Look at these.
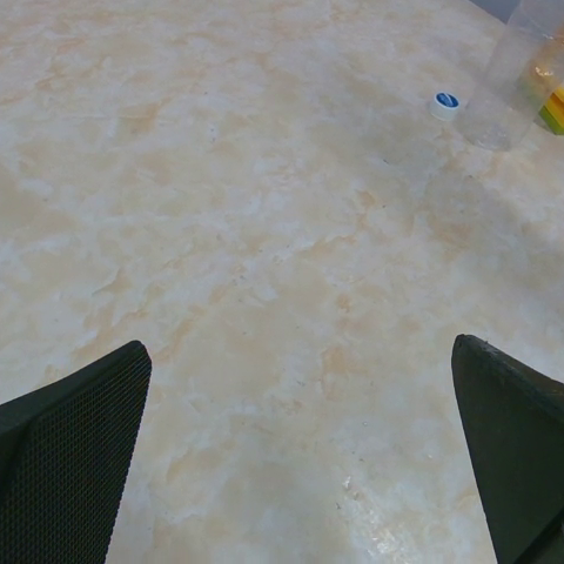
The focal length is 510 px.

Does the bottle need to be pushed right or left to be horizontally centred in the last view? Left
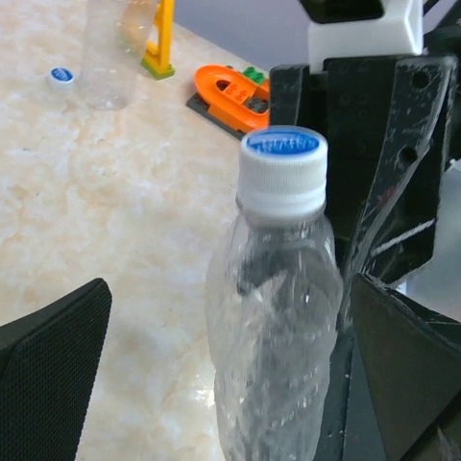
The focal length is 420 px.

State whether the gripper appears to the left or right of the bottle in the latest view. Right
